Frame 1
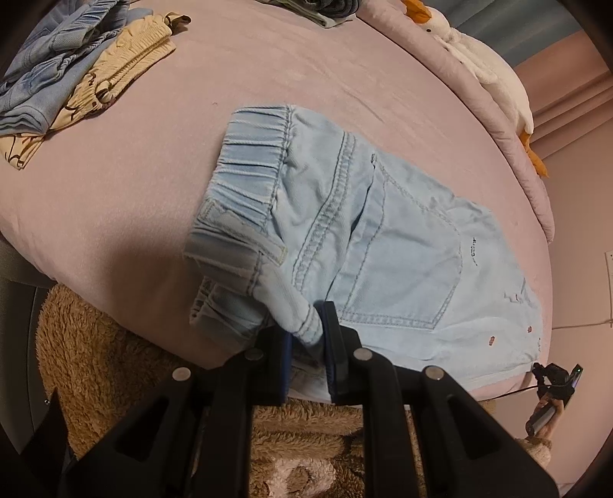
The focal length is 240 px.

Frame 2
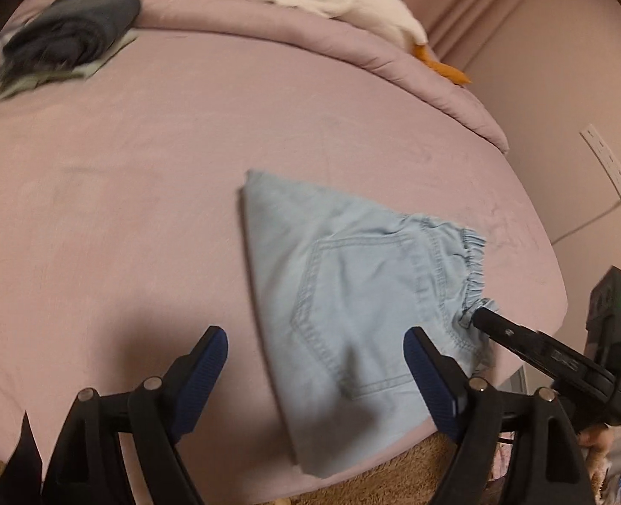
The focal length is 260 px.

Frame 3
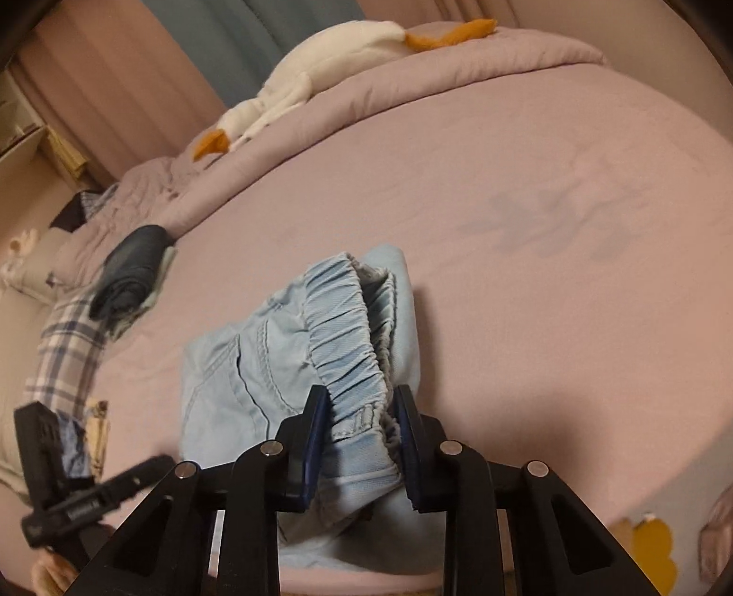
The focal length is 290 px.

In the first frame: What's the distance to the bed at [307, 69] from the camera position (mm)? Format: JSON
{"estimate_mm": 189}

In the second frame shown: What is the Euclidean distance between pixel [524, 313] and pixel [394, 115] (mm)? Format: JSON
{"estimate_mm": 427}

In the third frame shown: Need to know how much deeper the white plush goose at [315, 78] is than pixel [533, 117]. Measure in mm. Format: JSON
{"estimate_mm": 274}

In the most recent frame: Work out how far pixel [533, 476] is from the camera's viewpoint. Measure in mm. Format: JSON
{"estimate_mm": 58}

